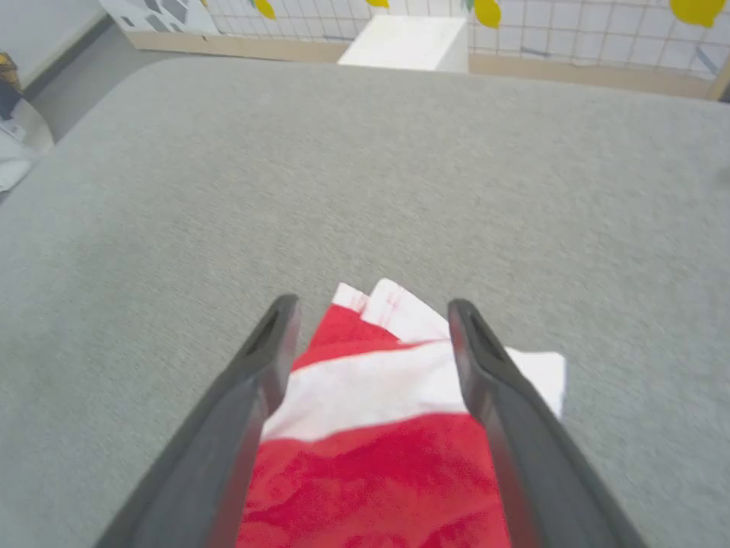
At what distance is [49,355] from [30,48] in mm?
1844

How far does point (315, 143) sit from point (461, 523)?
28.9 centimetres

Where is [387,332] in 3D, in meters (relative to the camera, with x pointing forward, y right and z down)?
(0.212, 0.013, 0.033)

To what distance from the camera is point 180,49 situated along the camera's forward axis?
1264 millimetres

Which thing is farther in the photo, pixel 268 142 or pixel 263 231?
pixel 268 142

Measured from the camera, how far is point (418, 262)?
242mm

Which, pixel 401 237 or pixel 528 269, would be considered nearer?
pixel 528 269

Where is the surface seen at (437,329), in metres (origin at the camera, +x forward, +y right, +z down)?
(0.205, 0.040, 0.030)

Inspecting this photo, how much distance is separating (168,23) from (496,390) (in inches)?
60.41

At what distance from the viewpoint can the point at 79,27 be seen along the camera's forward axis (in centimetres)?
153.9

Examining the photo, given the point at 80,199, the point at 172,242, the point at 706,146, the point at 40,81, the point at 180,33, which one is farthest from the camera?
the point at 40,81

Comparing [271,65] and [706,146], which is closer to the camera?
[706,146]

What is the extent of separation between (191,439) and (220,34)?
4.445ft

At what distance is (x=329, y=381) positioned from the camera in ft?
0.667

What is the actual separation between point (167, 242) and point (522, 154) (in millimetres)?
287

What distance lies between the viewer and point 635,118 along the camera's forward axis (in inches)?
10.59

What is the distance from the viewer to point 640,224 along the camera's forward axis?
0.729 ft

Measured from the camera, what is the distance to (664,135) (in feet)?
0.835

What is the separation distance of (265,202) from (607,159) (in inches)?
9.85

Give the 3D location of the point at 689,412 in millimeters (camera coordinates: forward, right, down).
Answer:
(171, 150, 64)

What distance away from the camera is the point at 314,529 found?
181mm

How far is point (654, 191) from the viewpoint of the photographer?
0.761ft

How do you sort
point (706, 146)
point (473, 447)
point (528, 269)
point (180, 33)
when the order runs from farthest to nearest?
point (180, 33), point (706, 146), point (528, 269), point (473, 447)
